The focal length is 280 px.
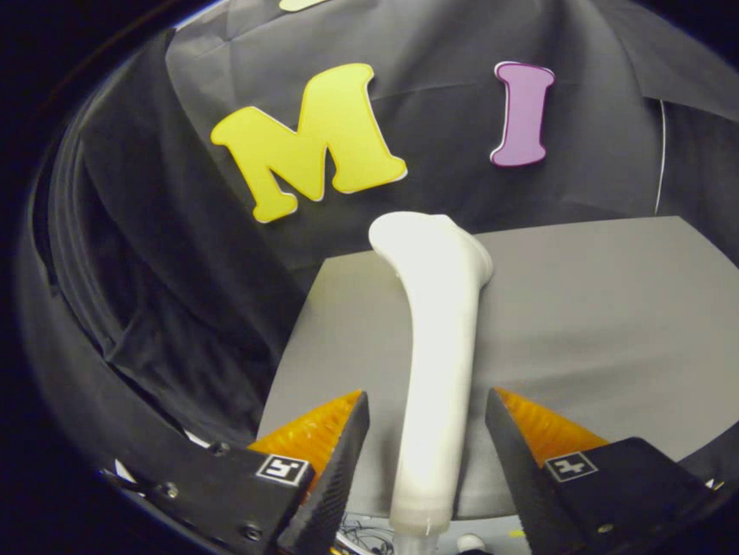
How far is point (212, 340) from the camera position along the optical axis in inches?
7.88

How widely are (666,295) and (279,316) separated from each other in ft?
1.20

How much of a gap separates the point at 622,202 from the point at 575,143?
22.2cm

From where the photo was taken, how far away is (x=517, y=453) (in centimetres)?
7.3

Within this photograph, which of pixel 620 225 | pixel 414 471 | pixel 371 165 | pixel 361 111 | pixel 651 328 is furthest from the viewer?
pixel 371 165

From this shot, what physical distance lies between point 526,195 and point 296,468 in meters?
0.74

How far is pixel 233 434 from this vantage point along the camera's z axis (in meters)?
0.22

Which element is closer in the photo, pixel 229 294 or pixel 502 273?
pixel 229 294

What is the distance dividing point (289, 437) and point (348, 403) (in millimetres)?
42

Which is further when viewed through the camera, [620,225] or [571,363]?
[620,225]

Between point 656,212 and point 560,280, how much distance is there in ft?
2.05

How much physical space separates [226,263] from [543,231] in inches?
13.11

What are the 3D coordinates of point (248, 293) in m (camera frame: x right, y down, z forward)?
(-0.106, 0.015, 0.224)

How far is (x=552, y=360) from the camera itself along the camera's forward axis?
0.14 meters

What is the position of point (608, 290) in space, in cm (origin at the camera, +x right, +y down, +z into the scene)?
(20.1, 1.1, 17.1)

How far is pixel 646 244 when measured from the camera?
7.59 inches

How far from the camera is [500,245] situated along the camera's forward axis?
279 mm

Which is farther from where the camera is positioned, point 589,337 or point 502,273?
point 502,273

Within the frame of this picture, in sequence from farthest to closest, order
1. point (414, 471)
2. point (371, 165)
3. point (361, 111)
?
1. point (371, 165)
2. point (361, 111)
3. point (414, 471)

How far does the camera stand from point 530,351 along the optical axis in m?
0.16

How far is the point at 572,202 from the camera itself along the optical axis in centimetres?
56.2

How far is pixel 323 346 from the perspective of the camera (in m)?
0.23

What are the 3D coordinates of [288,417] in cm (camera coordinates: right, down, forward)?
(-7.1, 12.3, 18.6)
